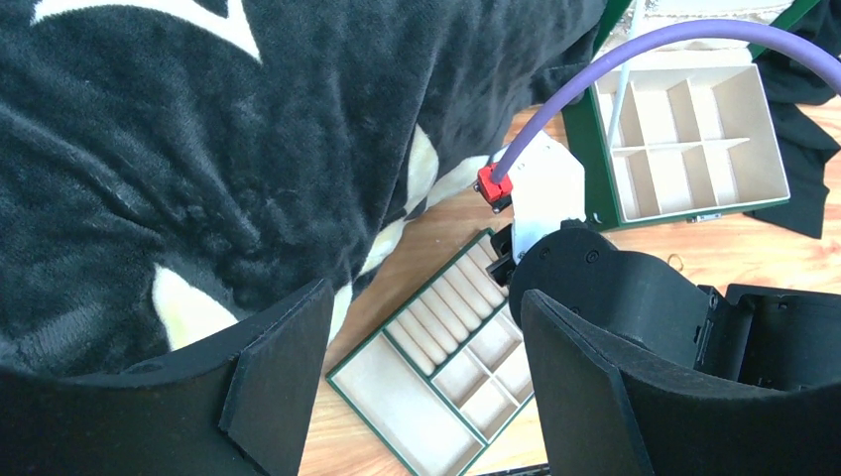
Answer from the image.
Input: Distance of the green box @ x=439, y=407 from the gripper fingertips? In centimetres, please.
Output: 30.2
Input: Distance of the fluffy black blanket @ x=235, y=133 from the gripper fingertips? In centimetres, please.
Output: 15.2
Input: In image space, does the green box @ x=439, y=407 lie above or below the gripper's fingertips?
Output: below
